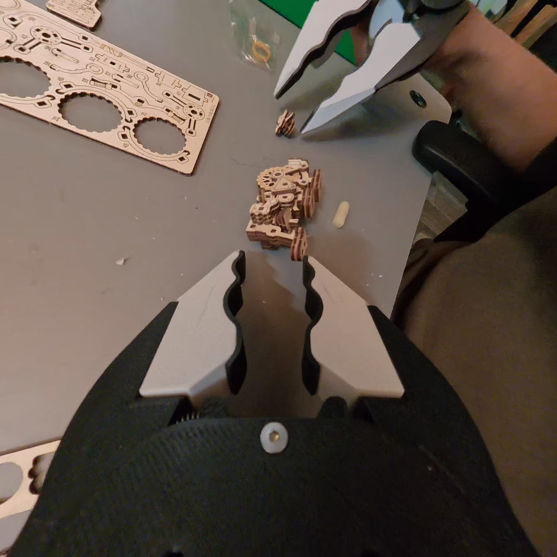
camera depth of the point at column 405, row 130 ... 310 mm
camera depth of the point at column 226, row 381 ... 69 mm
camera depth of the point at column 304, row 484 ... 44 mm
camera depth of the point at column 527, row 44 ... 1591 mm
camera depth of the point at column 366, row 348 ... 75 mm
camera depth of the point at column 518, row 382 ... 151 mm
